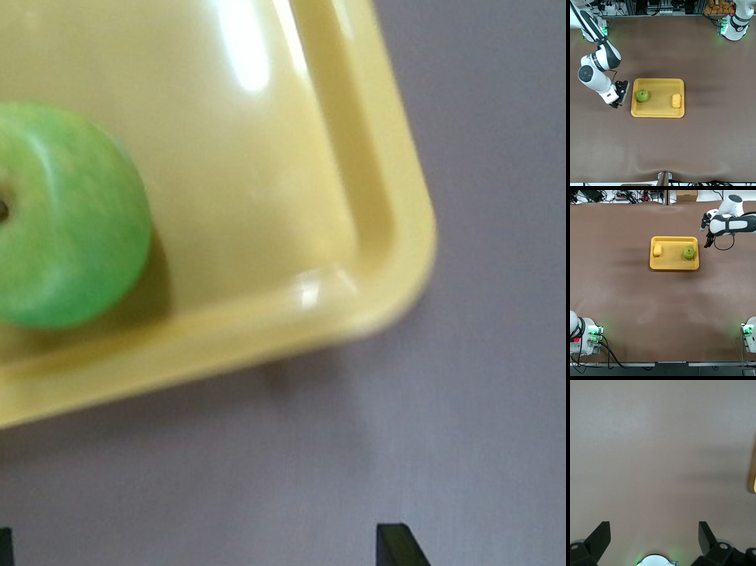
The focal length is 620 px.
is the spot at pixel [420, 64] further away than 0.58 meters from cam
[A] No
[B] Yes

[A] No

Say the depth of the tray at pixel [250, 118].
[A] 0.26 meters
[B] 0.12 meters
[C] 0.55 meters

[A] 0.26 meters

What distance is the apple at pixel [29, 213] from the camera at?
[A] 0.18 meters
[B] 0.51 meters
[C] 0.85 meters
[D] 0.30 meters

[A] 0.18 meters

How far is the spot at pixel [420, 64] away from the apple at pixel [29, 213]?
[A] 0.11 meters
[B] 0.17 meters

[B] 0.17 meters

What is the distance between the camera and the spot at pixel [267, 180]?
[A] 0.25 meters
[B] 0.12 meters
[C] 0.52 meters

[A] 0.25 meters

What's the depth to the spot at pixel [168, 439]?
[A] 0.25 meters
[B] 0.41 meters
[C] 0.15 meters

[A] 0.25 meters

For this image, determine the depth of the spot at pixel [244, 72].
[A] 0.13 meters
[B] 0.03 meters
[C] 0.06 meters
[D] 0.26 meters

[D] 0.26 meters

